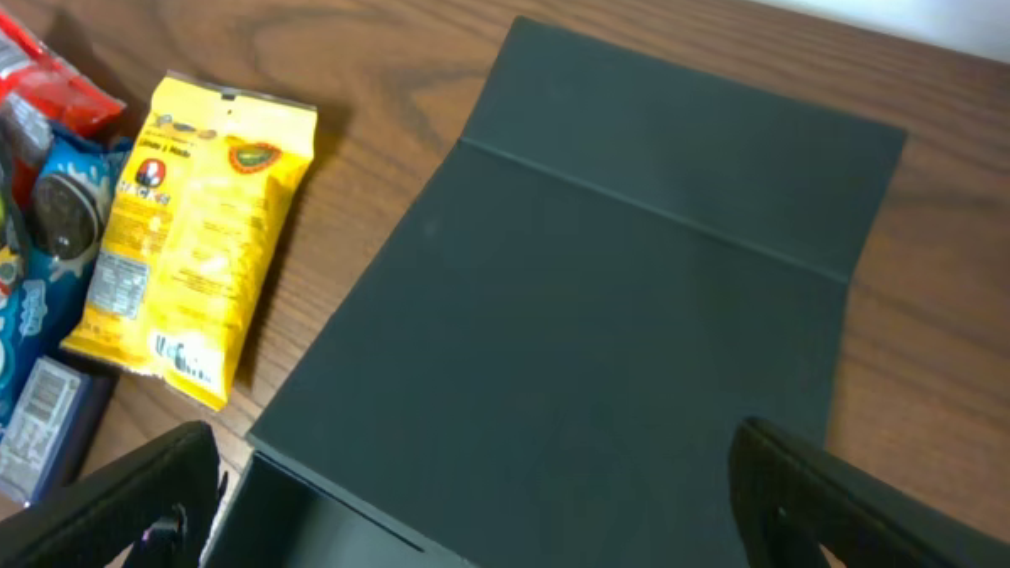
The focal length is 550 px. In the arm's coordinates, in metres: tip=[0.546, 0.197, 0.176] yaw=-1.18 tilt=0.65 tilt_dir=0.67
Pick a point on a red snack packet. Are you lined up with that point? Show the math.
Red snack packet: pixel (10, 76)
Where the gripper would land, going straight down: (531, 412)
Error right in the image ≈ -0.311 m
Error up in the image ≈ 0.185 m
Image right, in the arm's axes = (cos(yaw), sin(yaw)) = (cos(-1.18), sin(-1.18)) = (0.381, -0.925)
Image up, in the arm's axes = (-sin(yaw), cos(yaw)) = (0.925, 0.381)
Move = error right · image right + error up · image up = -0.311 · (0.381, -0.925) + 0.185 · (0.925, 0.381) = (0.053, 0.358) m
Goal = tip + move = (0.546, 0.197) + (0.053, 0.358) = (0.599, 0.555) m
Length of the move = √(0.053² + 0.358²) = 0.362 m
Lined up (within 0.02 m)? 0.362 ≥ 0.02, so no
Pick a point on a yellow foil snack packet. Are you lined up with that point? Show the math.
Yellow foil snack packet: pixel (221, 157)
Where the gripper would land, going straight down: (531, 412)
Error right in the image ≈ -0.170 m
Error up in the image ≈ 0.128 m
Image right, in the arm's axes = (cos(yaw), sin(yaw)) = (cos(-1.18), sin(-1.18)) = (0.381, -0.925)
Image up, in the arm's axes = (-sin(yaw), cos(yaw)) = (0.925, 0.381)
Move = error right · image right + error up · image up = -0.170 · (0.381, -0.925) + 0.128 · (0.925, 0.381) = (0.054, 0.206) m
Goal = tip + move = (0.546, 0.197) + (0.054, 0.206) = (0.600, 0.403) m
Length of the move = √(0.054² + 0.206²) = 0.213 m
Lined up (within 0.02 m)? 0.213 ≥ 0.02, so no
